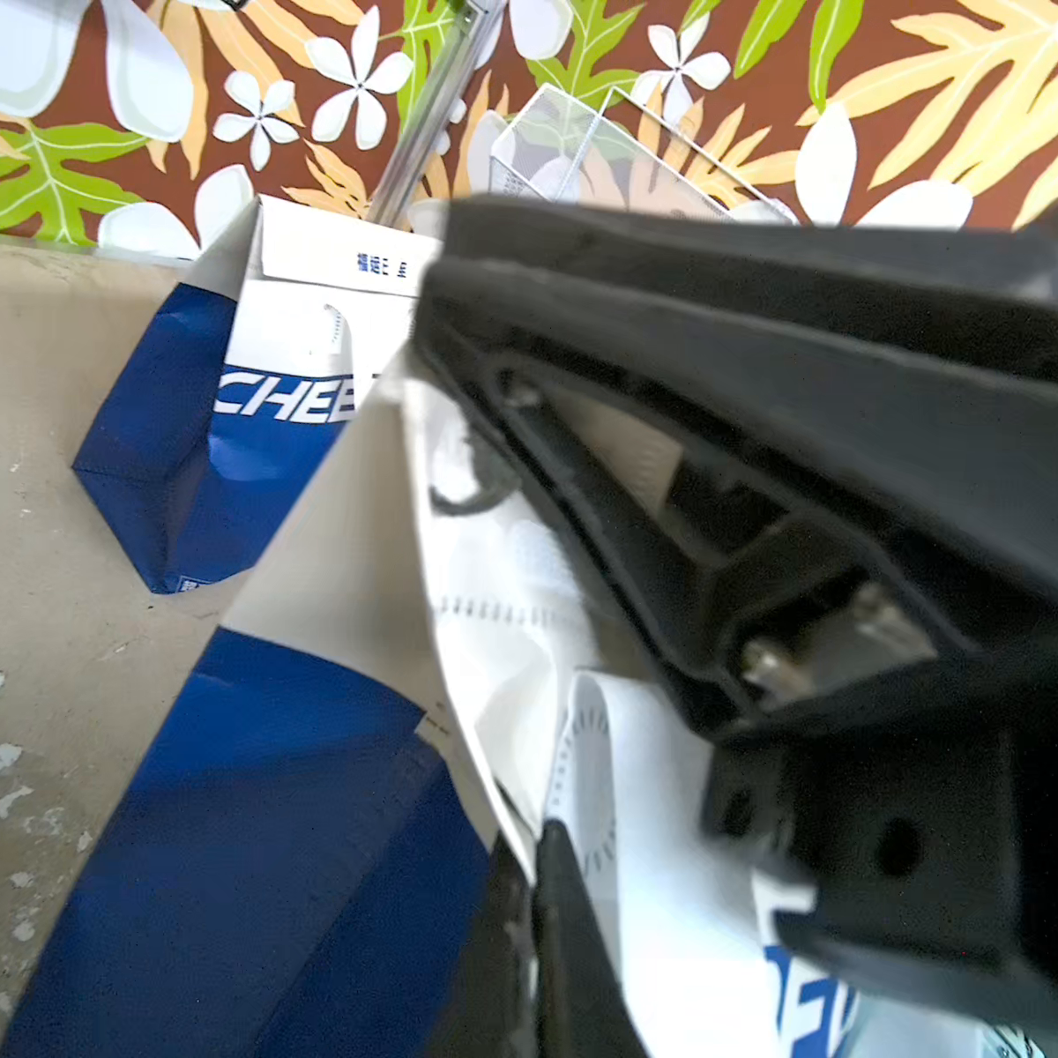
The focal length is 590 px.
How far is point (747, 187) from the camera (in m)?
0.617
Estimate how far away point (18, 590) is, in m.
0.359
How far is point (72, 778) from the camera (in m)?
0.318
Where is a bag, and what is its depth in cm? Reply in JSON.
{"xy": [271, 339], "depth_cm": 32.9}
